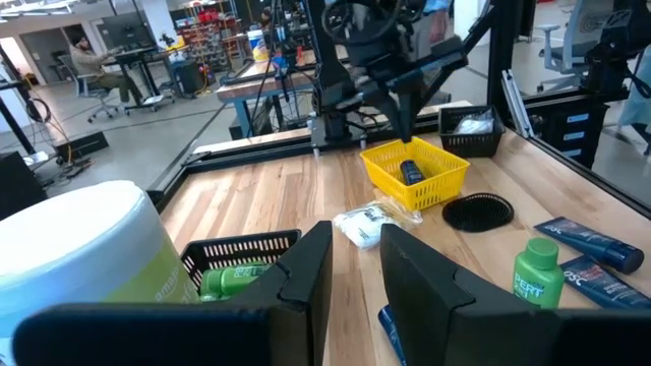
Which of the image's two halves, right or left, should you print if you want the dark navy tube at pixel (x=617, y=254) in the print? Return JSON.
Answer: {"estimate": "right"}
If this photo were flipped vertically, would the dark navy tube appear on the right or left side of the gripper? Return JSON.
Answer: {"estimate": "right"}
